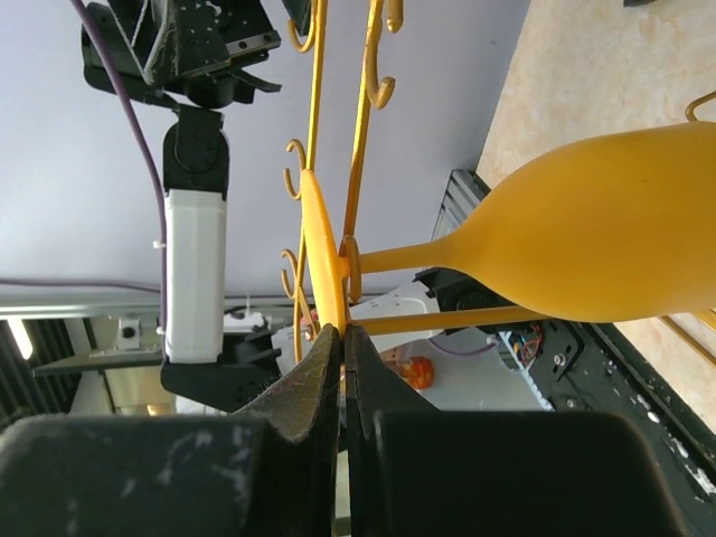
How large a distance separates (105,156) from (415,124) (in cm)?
47.8

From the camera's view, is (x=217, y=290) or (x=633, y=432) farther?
(x=217, y=290)

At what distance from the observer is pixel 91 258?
0.751m

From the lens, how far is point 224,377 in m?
0.459

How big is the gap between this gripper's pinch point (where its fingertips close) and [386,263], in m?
0.030

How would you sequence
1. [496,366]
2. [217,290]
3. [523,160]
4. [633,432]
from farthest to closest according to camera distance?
[496,366] → [523,160] → [217,290] → [633,432]

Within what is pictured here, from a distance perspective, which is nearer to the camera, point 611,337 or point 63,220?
point 611,337

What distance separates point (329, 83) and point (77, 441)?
0.674 m

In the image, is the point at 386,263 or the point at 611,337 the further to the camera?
the point at 611,337

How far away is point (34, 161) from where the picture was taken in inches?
24.92

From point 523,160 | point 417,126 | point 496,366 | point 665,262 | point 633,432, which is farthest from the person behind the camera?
point 417,126

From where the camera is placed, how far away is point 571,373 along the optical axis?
0.505m

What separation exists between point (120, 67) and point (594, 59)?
0.469 meters

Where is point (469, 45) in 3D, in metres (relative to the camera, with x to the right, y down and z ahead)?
(0.165, -0.336, 0.644)

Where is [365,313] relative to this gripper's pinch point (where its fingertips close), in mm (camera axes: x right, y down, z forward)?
(12, 29, 368)

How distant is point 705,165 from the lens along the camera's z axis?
0.500 feet

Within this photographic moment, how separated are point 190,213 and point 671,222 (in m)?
0.375

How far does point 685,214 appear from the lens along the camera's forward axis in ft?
0.485

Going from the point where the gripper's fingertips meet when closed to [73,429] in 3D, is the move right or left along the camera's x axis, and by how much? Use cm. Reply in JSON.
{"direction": "left", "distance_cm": 1.8}

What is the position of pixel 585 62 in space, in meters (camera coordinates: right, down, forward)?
(0.251, -0.231, 0.477)

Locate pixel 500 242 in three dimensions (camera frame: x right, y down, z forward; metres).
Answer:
(0.053, -0.011, 0.161)

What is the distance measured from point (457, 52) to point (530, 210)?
0.582 m

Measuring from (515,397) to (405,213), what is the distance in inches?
14.77

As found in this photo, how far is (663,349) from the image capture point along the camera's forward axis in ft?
1.294

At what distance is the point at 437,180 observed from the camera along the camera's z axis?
0.785 m

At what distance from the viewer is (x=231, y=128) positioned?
655mm

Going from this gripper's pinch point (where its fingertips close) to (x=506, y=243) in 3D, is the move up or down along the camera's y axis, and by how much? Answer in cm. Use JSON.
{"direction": "up", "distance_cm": 3.1}
